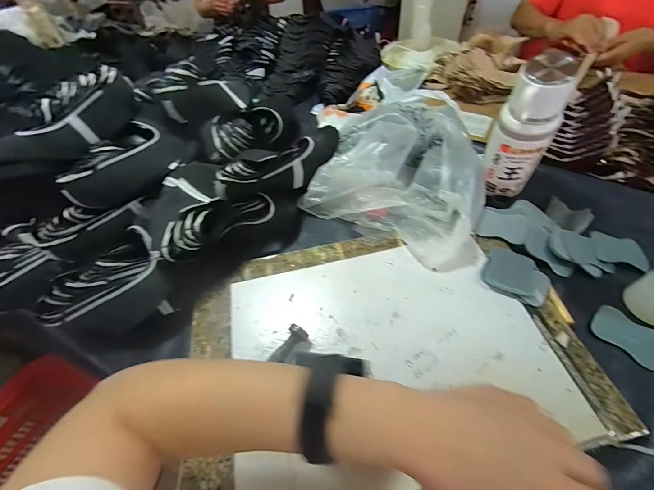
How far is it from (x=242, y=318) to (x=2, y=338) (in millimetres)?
1279

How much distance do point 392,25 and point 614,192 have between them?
2.101m

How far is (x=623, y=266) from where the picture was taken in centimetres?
43.0

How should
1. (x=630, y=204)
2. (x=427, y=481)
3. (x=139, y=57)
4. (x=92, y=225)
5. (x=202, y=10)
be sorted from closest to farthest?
(x=427, y=481)
(x=92, y=225)
(x=630, y=204)
(x=139, y=57)
(x=202, y=10)

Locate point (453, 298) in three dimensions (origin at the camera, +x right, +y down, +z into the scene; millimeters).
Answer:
(178, 76, 417)

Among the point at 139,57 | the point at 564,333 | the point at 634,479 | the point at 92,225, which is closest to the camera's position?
the point at 634,479

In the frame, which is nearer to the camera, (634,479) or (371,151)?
(634,479)

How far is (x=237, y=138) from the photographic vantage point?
0.558 metres

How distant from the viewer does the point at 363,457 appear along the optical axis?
0.608 ft

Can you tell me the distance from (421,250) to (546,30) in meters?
0.857

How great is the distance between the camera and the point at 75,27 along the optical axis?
4.313 feet

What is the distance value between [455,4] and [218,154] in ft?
5.857

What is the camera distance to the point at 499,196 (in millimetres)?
535

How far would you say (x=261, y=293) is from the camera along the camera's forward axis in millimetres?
441

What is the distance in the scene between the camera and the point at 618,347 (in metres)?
0.382

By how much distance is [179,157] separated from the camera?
1.731ft

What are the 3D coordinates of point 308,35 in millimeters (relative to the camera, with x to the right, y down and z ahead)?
(-53, -603, 854)

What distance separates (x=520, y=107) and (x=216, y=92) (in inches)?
20.13

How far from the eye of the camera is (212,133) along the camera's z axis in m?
0.542

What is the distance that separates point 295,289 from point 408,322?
0.548ft

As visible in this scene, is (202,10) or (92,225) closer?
(92,225)

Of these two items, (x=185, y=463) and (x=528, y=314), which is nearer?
(x=185, y=463)

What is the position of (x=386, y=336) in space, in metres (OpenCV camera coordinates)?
(0.079, 0.121, 0.392)
